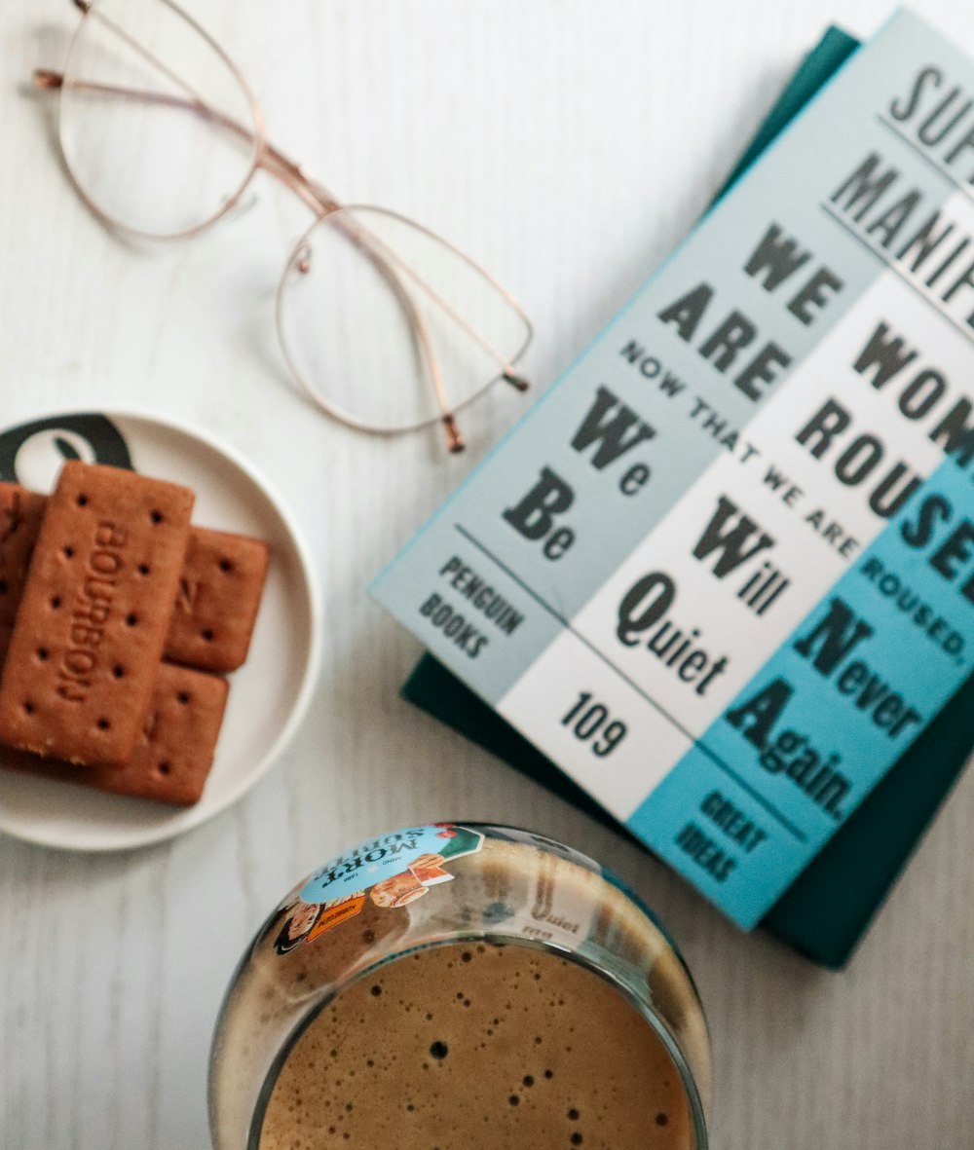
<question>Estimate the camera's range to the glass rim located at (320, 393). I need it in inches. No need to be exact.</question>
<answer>15 inches from the camera.</answer>
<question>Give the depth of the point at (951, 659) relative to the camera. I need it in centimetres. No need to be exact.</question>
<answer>37 centimetres from the camera.</answer>
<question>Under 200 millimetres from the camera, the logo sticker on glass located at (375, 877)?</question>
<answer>nope</answer>
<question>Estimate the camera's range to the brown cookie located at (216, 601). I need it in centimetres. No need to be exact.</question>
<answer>That's 37 centimetres.</answer>
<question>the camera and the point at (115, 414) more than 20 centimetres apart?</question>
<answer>yep</answer>
